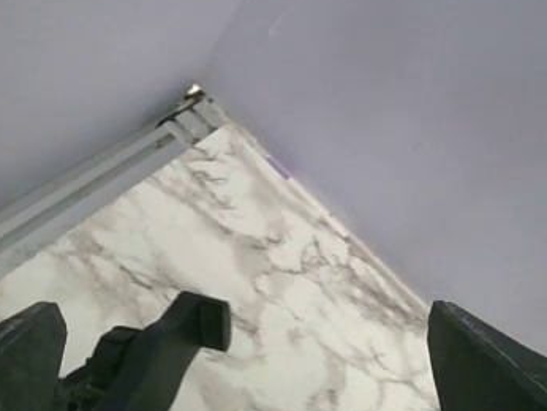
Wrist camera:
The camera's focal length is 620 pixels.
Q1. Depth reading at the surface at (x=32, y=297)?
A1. I'd estimate 44 cm.

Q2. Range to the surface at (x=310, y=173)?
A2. Approximately 66 cm.

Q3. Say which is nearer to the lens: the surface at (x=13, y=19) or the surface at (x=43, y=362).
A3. The surface at (x=43, y=362) is nearer the lens.

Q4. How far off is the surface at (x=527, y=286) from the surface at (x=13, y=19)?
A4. Somewhere around 49 cm.

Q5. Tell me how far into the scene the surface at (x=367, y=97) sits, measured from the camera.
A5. 58 cm, roughly.

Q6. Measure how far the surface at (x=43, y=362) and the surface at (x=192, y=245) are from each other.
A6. It comes to 41 cm.

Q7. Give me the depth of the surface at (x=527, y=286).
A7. Its depth is about 58 cm.

